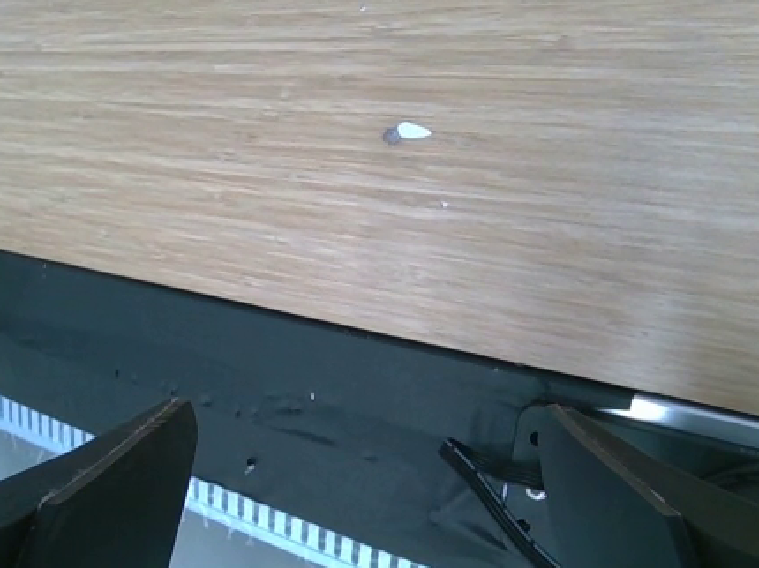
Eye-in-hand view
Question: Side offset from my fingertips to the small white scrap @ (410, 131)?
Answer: 1.7cm to the right, roughly.

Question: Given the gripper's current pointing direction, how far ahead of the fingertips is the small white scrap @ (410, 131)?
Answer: Something like 18.1cm.

